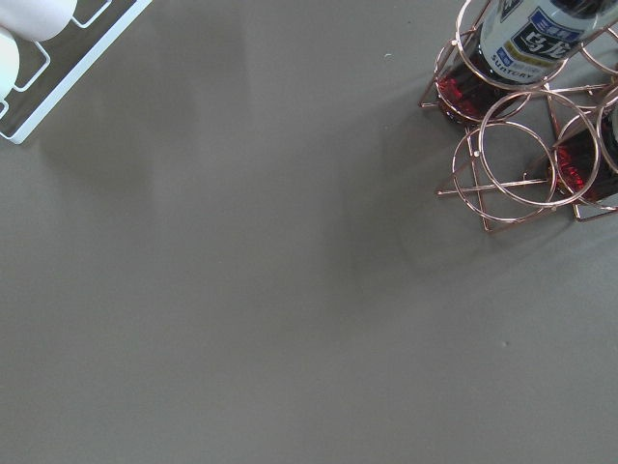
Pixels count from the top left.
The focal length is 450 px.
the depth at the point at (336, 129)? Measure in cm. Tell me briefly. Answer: Relative to the camera, the point at (336, 129) sits at a depth of 43.6 cm.
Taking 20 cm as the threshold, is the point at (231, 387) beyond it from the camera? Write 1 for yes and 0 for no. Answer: 1
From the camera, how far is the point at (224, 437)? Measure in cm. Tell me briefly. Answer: The point at (224, 437) is at a depth of 38.8 cm.
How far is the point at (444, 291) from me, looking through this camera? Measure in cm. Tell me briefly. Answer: Seen from the camera, the point at (444, 291) lies at a depth of 41.1 cm.
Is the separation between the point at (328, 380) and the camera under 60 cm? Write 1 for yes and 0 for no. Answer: 1
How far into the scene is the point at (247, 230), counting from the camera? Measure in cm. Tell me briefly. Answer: In camera coordinates, the point at (247, 230) has a depth of 41.8 cm.
